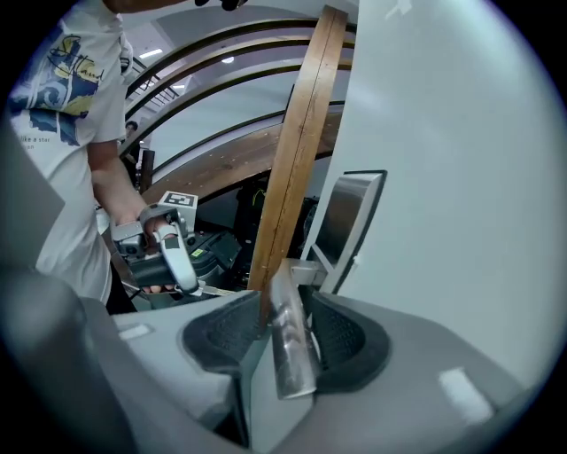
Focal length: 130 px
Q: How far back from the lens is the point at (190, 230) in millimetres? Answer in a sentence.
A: It's 213 millimetres away.
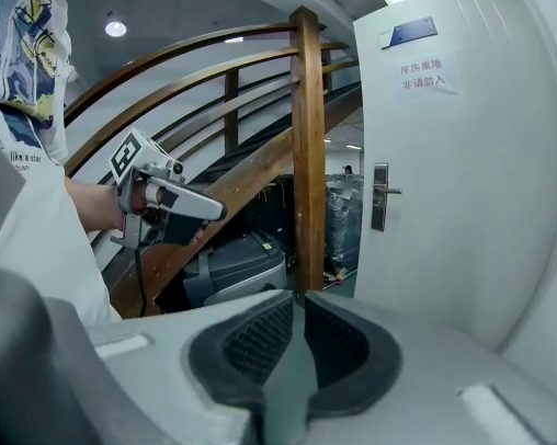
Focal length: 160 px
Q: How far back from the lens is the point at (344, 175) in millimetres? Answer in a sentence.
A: It's 1424 millimetres away.
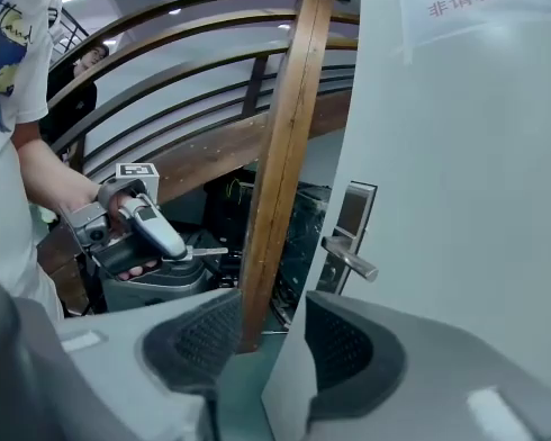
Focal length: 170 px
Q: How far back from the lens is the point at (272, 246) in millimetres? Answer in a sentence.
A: It's 739 millimetres away.
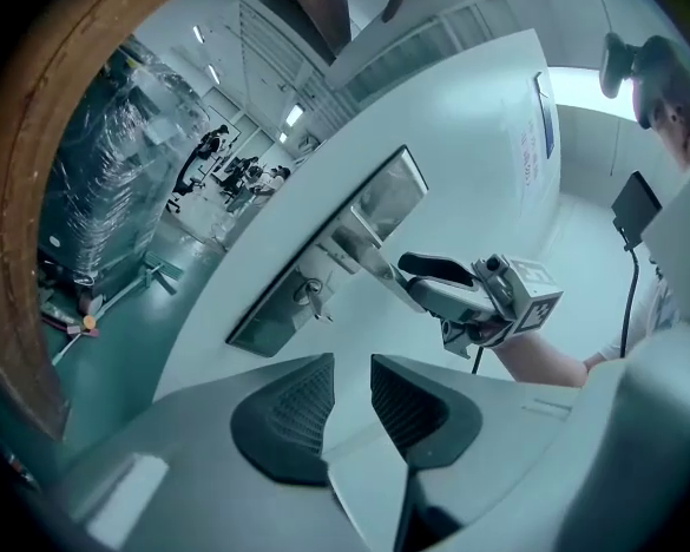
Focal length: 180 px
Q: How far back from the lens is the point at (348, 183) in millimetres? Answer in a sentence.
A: It's 163 millimetres away.
